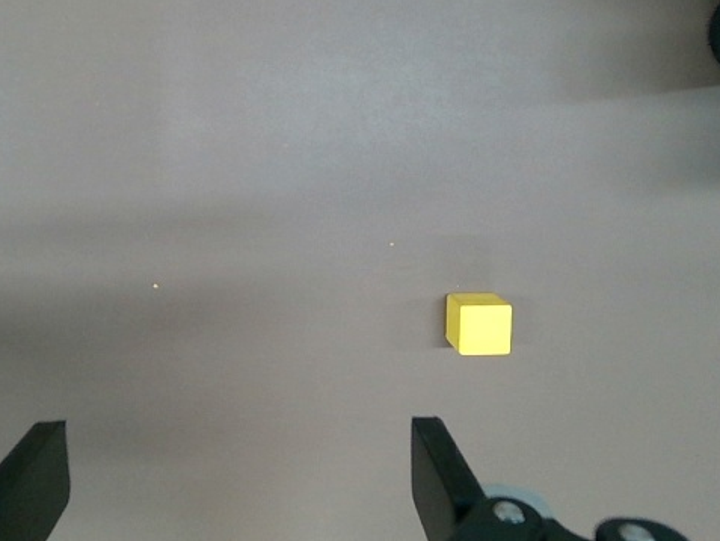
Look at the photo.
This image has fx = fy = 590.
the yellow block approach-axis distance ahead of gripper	0.39 m
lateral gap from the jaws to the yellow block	0.21 m to the right
